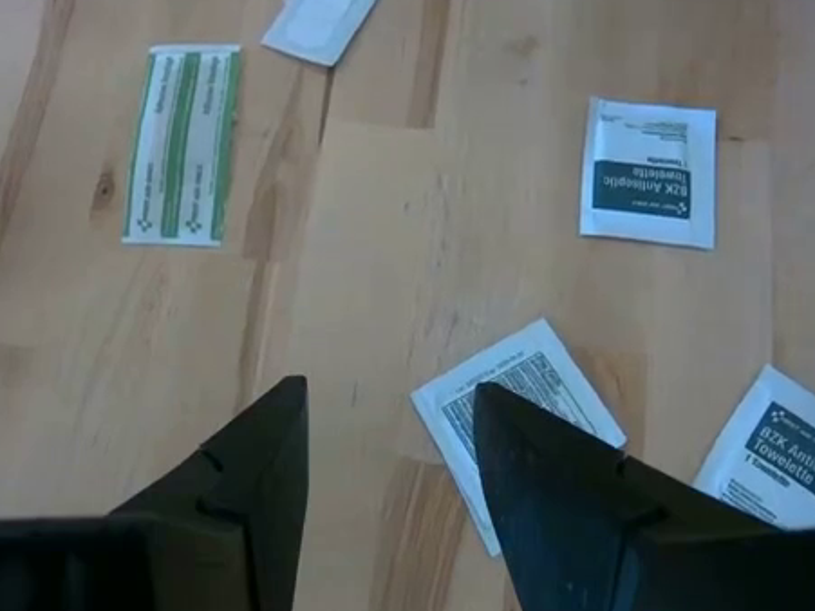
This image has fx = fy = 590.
Question: If a reach ended at the green-striped strip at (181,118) instead of the small white packet at (651,143), which way must the arm go to fix it, left or right?
Answer: right

Question: If the green-striped strip should be pushed toward the small white packet at (651,143), do the fingers go on its left or right side in the camera image?
Answer: left

